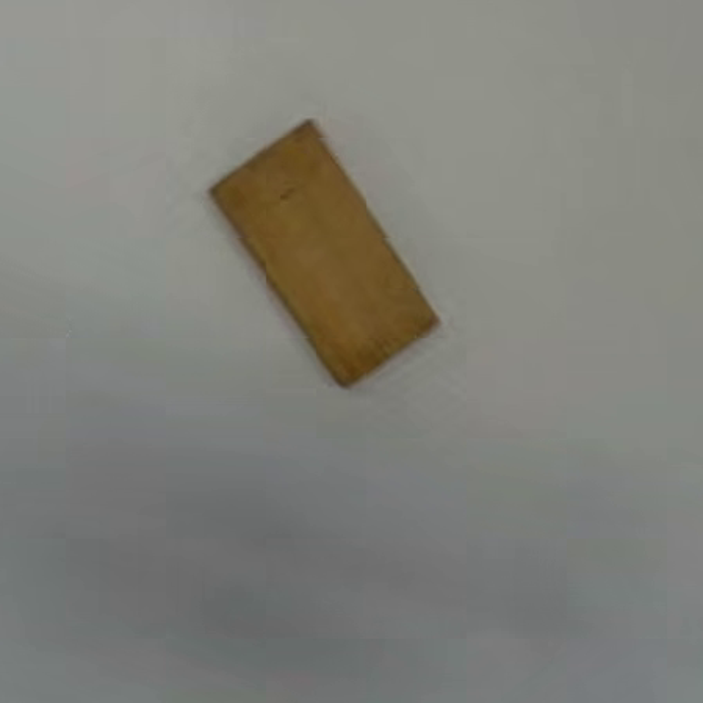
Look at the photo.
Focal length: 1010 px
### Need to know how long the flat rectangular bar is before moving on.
0.065 m

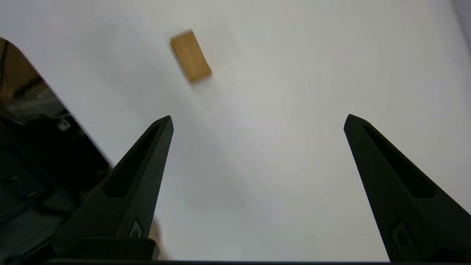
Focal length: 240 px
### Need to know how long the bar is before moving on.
0.066 m

